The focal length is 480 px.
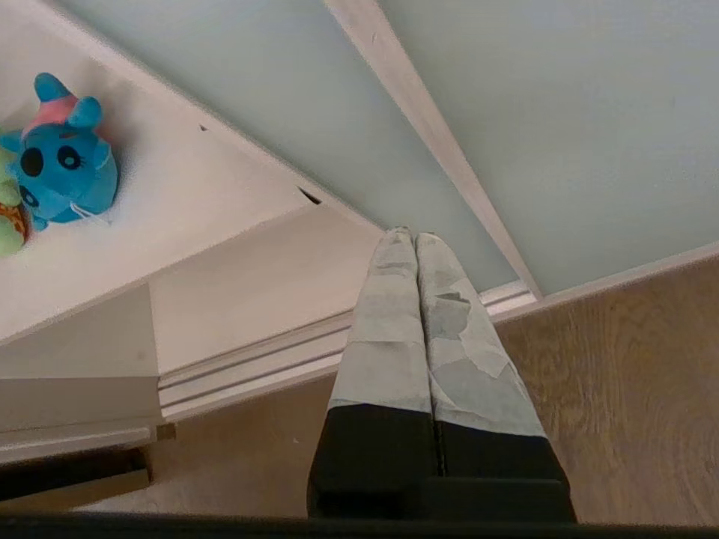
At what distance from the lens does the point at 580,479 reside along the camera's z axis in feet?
2.761

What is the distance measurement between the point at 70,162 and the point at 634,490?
3.228 feet

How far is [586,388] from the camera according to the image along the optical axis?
872mm

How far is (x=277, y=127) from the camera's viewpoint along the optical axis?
26.9 centimetres

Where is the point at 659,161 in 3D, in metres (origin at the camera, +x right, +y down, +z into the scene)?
(0.264, -0.095, 0.416)

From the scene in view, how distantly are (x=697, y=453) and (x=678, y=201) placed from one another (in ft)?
1.669

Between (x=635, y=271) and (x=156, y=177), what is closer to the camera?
(x=156, y=177)

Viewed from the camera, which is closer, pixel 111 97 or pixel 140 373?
pixel 111 97

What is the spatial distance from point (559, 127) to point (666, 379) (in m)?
0.706

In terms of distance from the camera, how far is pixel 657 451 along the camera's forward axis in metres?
0.811

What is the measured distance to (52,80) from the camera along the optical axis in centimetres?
58.7

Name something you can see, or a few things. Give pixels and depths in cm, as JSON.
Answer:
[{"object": "blue plush toy", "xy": [64, 166], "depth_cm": 54.6}]

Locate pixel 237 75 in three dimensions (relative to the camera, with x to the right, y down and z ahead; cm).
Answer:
(-5.6, -8.9, 22.2)

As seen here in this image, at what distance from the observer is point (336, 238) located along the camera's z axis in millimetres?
1023

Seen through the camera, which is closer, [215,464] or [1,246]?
[1,246]

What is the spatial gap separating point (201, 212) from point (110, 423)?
2.176 feet

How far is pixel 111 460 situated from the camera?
114.4 centimetres

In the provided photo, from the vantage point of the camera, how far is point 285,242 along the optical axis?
1067 millimetres
